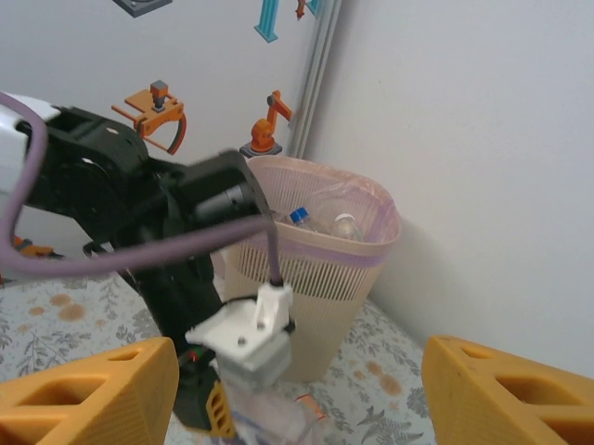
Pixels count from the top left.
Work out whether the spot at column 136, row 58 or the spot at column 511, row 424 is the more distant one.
the spot at column 136, row 58
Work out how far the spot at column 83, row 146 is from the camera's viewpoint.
23.3 cm
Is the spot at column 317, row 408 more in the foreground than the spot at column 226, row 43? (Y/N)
Y
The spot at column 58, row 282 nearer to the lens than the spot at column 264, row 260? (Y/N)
N
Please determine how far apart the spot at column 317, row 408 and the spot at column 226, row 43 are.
68.1 cm
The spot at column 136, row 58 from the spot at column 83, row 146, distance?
50.5 cm
